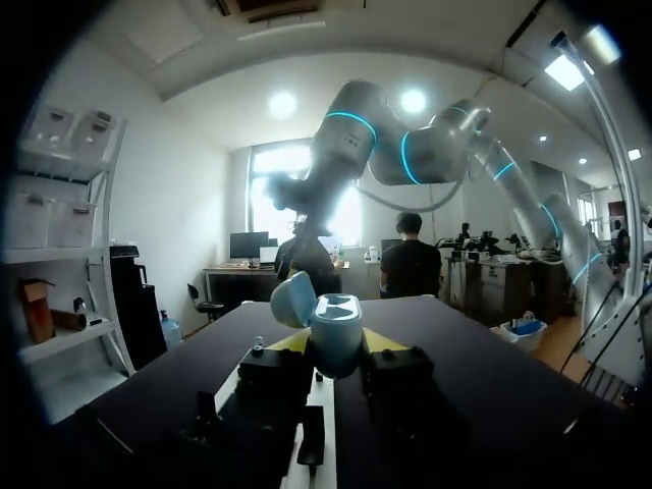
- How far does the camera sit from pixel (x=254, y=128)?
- 2.32 m
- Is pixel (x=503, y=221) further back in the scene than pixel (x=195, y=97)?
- Yes
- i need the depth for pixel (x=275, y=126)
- 2.36 m
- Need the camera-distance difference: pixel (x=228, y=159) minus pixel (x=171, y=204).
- 1.01 m
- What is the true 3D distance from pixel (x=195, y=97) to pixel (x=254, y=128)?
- 0.98 m
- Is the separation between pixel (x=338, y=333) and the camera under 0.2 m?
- Yes
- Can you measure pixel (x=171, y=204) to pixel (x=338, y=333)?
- 2.42 m
